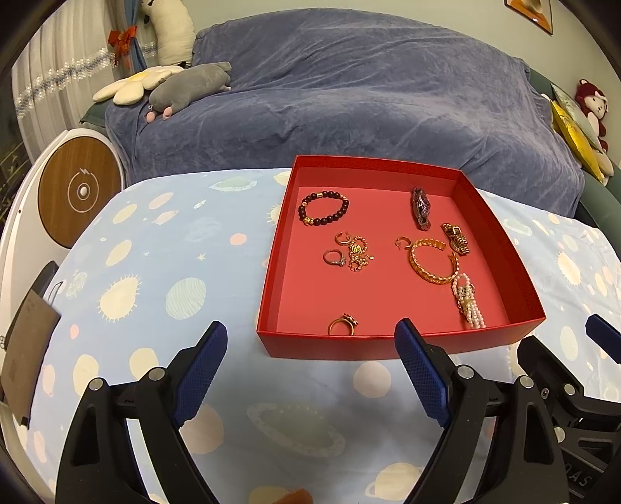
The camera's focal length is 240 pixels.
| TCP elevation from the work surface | 6.3 centimeters |
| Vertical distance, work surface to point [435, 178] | 2.9 centimeters |
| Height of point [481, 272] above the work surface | 0.0 centimeters |
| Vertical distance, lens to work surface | 18.5 centimeters |
